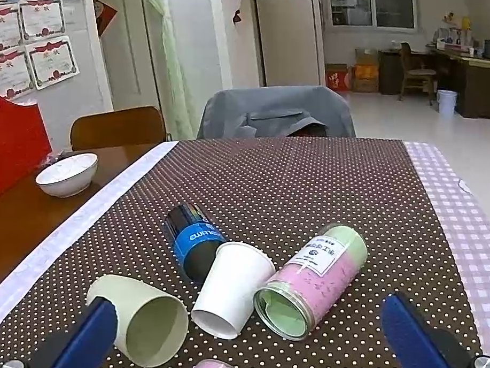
Before I go further, how long is the white paper cup near [240, 269] (inches)?

4.1 inches.

Which one is closer up, the red bag near [6, 144] or the white paper cup near [240, 269]?

The white paper cup.

narrower than 2.6 inches, the white paper cup near [240, 269]?

Yes.

